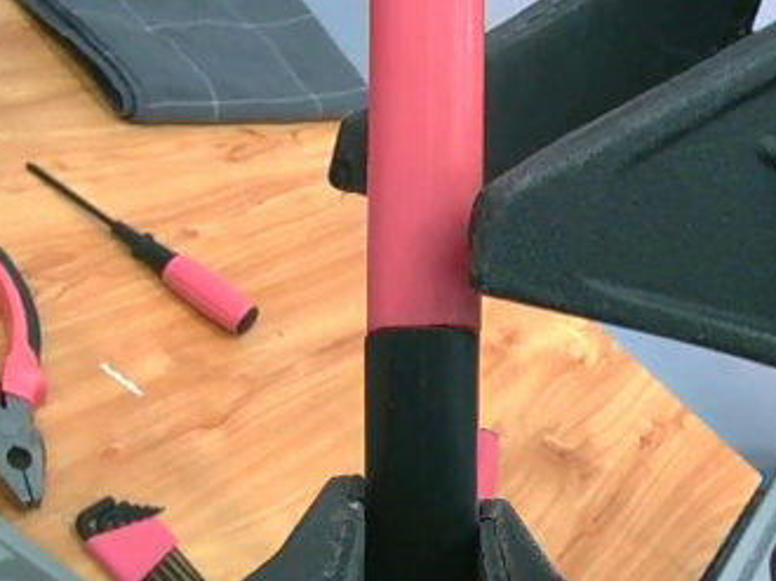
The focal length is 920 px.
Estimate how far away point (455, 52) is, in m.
0.11
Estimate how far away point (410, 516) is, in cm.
11.9
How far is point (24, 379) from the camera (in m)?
0.41
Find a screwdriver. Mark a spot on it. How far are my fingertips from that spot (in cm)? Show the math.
Where the fingertips would meet: pixel (426, 515), depth: about 14.9 cm
Screwdriver: pixel (194, 281), depth: about 50.9 cm
Forward = object depth - fingertip depth = 50.9 - 14.9 = 36.0 cm
Right of the fingertips: about -13.0 cm
Down from the fingertips: about -8.5 cm
Straight-line distance = sqrt(forward^2 + right^2 + down^2) = sqrt(36.0^2 + (-13.0)^2 + (-8.5)^2) = 39.2 cm
